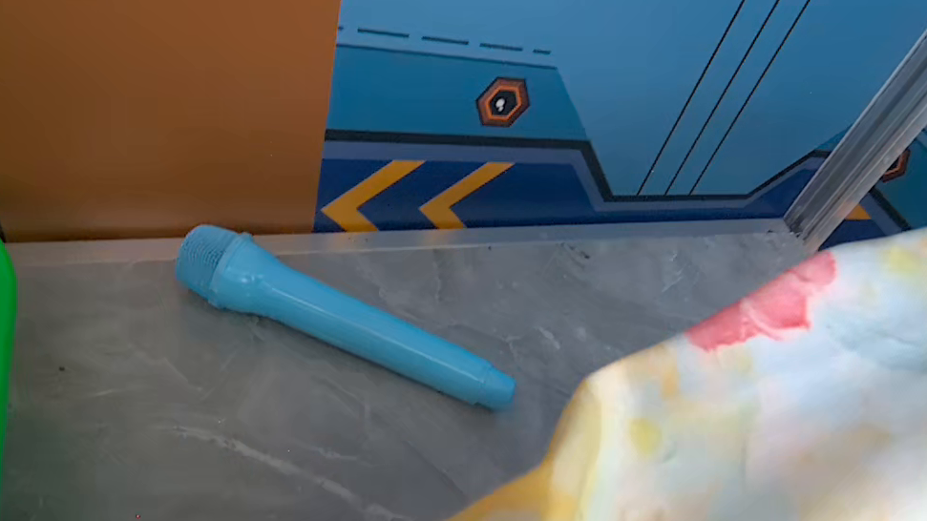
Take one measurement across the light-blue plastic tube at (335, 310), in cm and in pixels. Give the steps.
Physical size ≈ 22.6 cm
Endpoints: (180, 251), (511, 377)
Size in the image = sqrt((511 - 180)^2 + (377 - 251)^2) = 354 px
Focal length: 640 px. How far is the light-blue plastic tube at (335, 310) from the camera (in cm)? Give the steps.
Depth = focal length * physical size / size in the image = 640 * 22.6 / 354 = 40.9 cm
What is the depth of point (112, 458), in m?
0.35
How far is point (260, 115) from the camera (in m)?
0.44
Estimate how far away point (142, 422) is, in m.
0.37
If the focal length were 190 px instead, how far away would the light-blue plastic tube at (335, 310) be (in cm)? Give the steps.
Depth = focal length * physical size / size in the image = 190 * 22.6 / 354 = 12.1 cm
